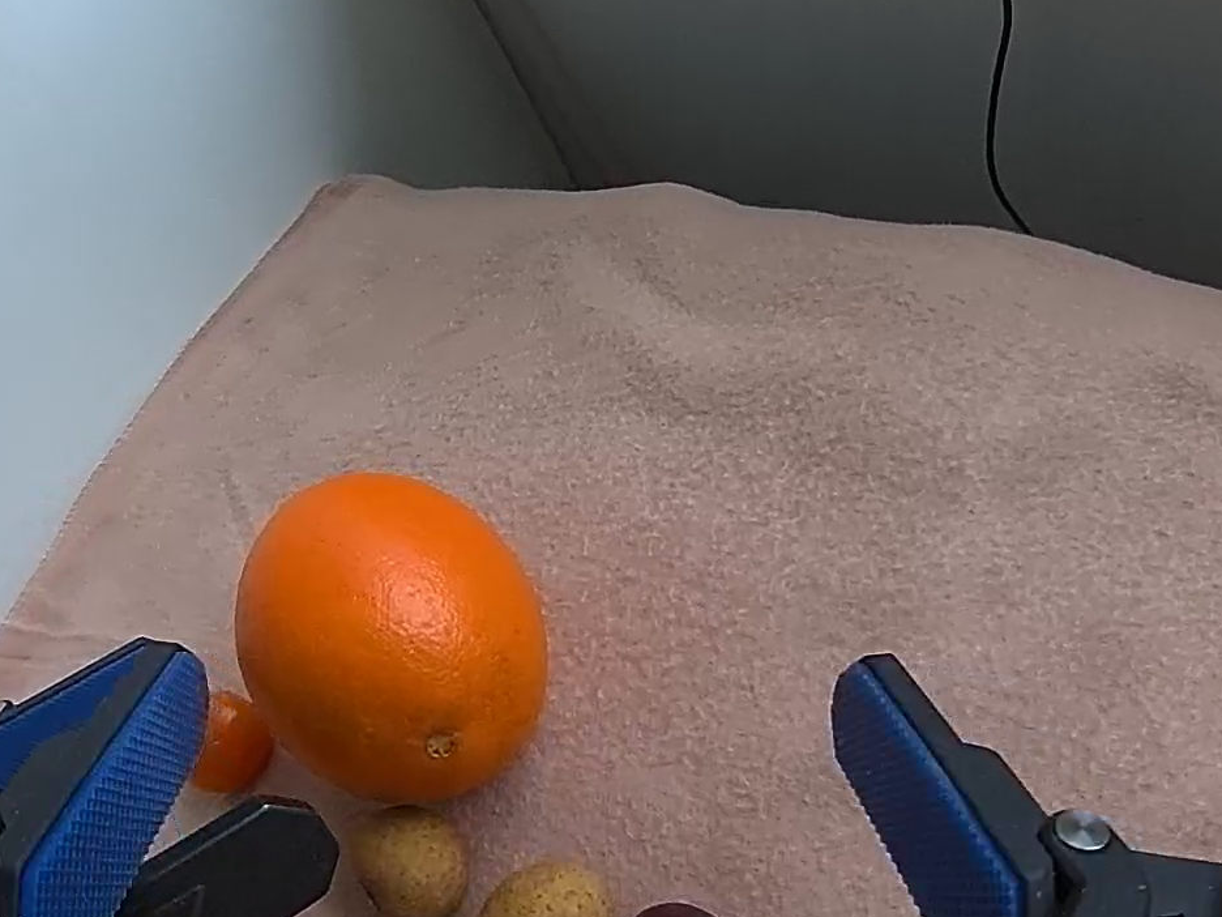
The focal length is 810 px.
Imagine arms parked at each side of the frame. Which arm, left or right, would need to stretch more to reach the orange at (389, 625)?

Right.

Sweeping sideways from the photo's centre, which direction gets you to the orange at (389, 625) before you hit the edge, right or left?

Left.

